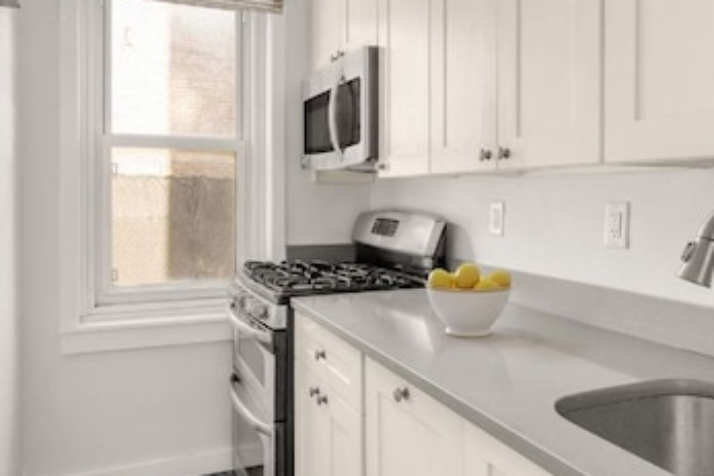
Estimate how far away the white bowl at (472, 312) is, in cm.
160.7
